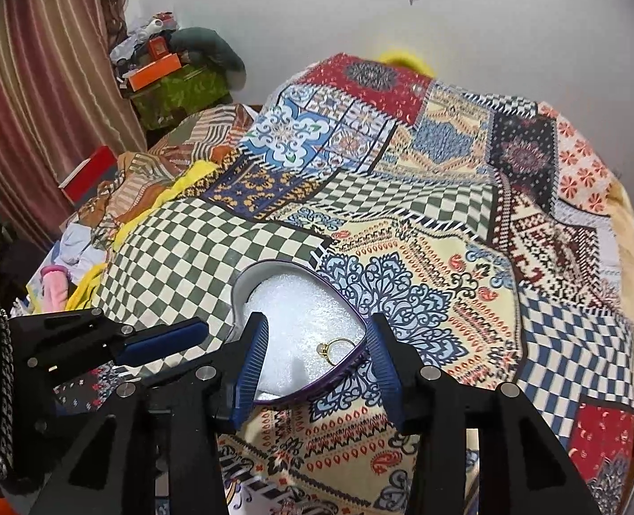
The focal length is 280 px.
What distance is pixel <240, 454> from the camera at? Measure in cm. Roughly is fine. 14
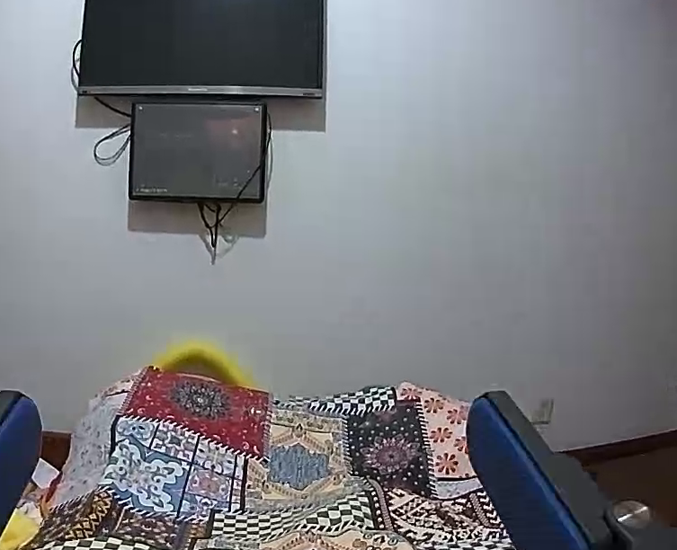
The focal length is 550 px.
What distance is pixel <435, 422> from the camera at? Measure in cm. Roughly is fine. 98
